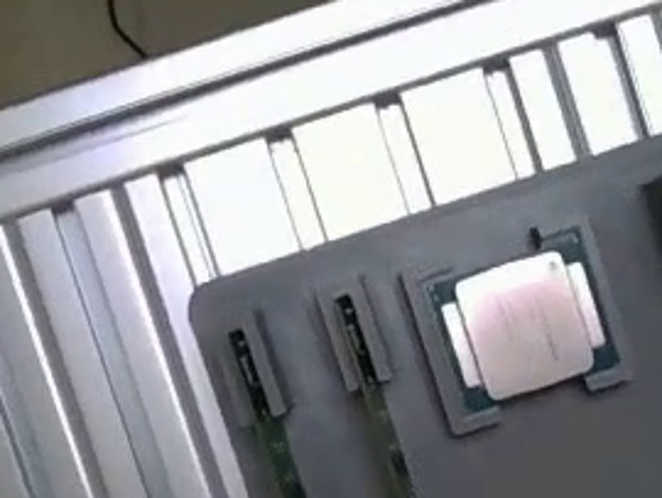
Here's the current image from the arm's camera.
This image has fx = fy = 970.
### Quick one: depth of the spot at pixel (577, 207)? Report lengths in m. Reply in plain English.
Around 0.331 meters.

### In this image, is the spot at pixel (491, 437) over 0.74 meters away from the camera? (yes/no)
No

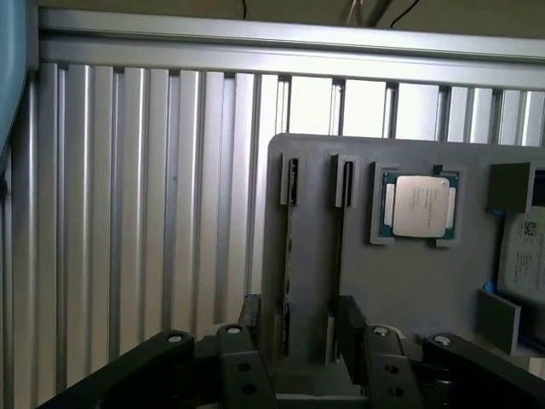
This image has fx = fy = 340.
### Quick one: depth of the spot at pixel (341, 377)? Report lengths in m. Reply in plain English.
Around 0.251 meters.

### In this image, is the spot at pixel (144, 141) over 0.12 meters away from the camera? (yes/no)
Yes

